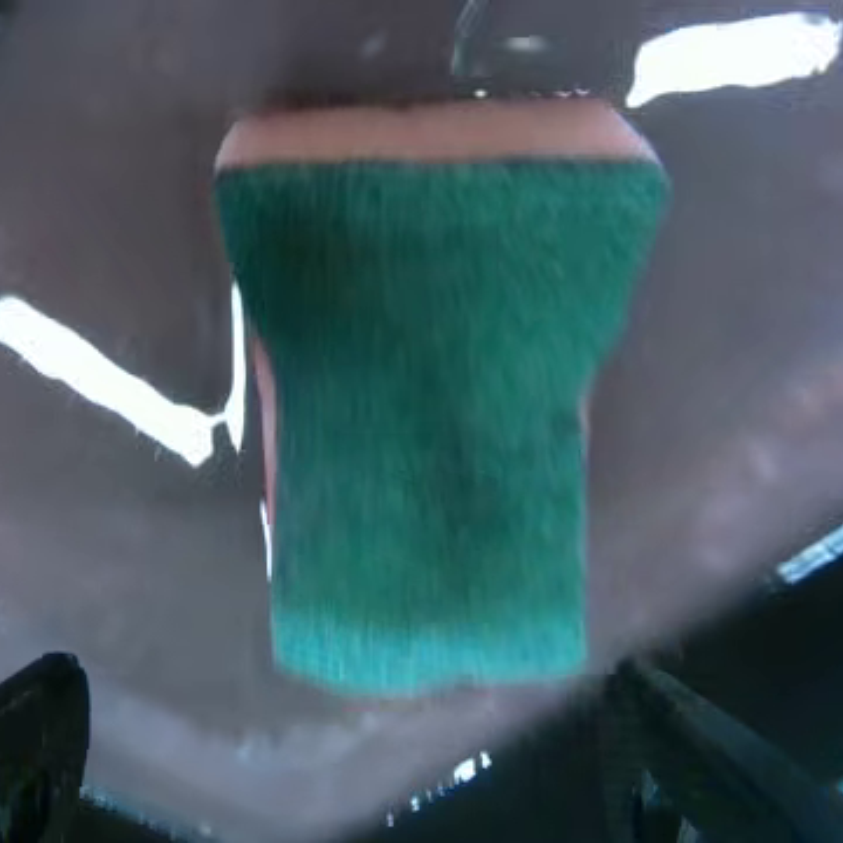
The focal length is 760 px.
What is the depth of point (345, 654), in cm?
12.9
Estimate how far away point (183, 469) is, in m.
0.144
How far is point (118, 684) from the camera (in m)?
0.178
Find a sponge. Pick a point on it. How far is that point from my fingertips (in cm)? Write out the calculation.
Where the fingertips would meet: at (336, 692), depth ≈ 9.5 cm
Sponge: at (439, 401), depth ≈ 10.7 cm
Forward = object depth - fingertip depth = 10.7 - 9.5 = 1.2 cm
Right of the fingertips ≈ 1.4 cm
Down from the fingertips ≈ -3.7 cm
Distance = √(forward² + right² + down²) = √(1.2² + 1.4² + (-3.7)²) = 4.1 cm
